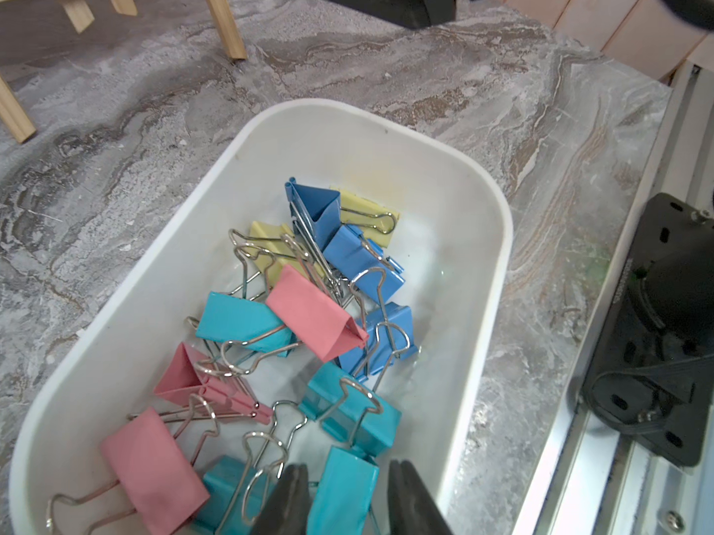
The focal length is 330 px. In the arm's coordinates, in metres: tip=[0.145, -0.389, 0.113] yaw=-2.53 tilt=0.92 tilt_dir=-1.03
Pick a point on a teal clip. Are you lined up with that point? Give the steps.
Teal clip: at (338, 500)
Spot straight below the gripper: (337, 466)
Error right in the image ~ 0.000 m
Error up in the image ~ -0.012 m
Image right, in the arm's axes = (cos(yaw), sin(yaw)) = (cos(-2.53), sin(-2.53)) = (-0.819, -0.574)
Image up, in the arm's axes = (-sin(yaw), cos(yaw)) = (0.574, -0.819)
Move = error right * image right + error up * image up = 0.000 * (-0.819, -0.574) + (-0.012) * (0.574, -0.819) = (-0.007, 0.010) m
Goal = tip + move = (0.145, -0.389) + (-0.007, 0.010) = (0.138, -0.379) m
Length of the move = sqrt((-0.007)**2 + 0.010**2) = 0.012 m
Lined up (within 0.02 m)? 0.012 < 0.02, so yes
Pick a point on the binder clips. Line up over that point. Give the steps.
Binder clips: at (316, 315)
Spot straight below the gripper: (337, 466)
Error right in the image ~ -0.011 m
Error up in the image ~ 0.063 m
Image right, in the arm's axes = (cos(yaw), sin(yaw)) = (cos(-2.53), sin(-2.53)) = (-0.819, -0.574)
Image up, in the arm's axes = (-sin(yaw), cos(yaw)) = (0.574, -0.819)
Move = error right * image right + error up * image up = -0.011 * (-0.819, -0.574) + 0.063 * (0.574, -0.819) = (0.045, -0.045) m
Goal = tip + move = (0.145, -0.389) + (0.045, -0.045) = (0.190, -0.434) m
Length of the move = sqrt(0.045**2 + (-0.045)**2) = 0.064 m
Lined up to begin with (within 0.02 m)? 0.064 >= 0.02, so no
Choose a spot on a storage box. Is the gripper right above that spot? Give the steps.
Storage box: at (345, 118)
Spot straight below the gripper: (337, 466)
Error right in the image ~ 0.002 m
Error up in the image ~ 0.184 m
Image right, in the arm's axes = (cos(yaw), sin(yaw)) = (cos(-2.53), sin(-2.53)) = (-0.819, -0.574)
Image up, in the arm's axes = (-sin(yaw), cos(yaw)) = (0.574, -0.819)
Move = error right * image right + error up * image up = 0.002 * (-0.819, -0.574) + 0.184 * (0.574, -0.819) = (0.104, -0.152) m
Goal = tip + move = (0.145, -0.389) + (0.104, -0.152) = (0.249, -0.541) m
Length of the move = sqrt(0.104**2 + (-0.152)**2) = 0.184 m
Lined up (within 0.02 m)? 0.184 >= 0.02, so no
